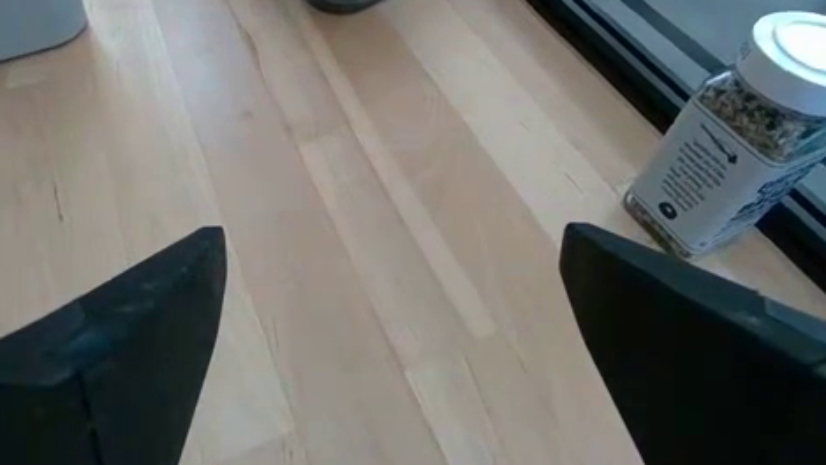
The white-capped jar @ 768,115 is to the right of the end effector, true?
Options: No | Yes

Yes

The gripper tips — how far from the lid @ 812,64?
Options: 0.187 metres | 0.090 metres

0.187 metres

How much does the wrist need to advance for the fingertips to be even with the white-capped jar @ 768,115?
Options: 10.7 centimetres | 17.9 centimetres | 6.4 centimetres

10.7 centimetres

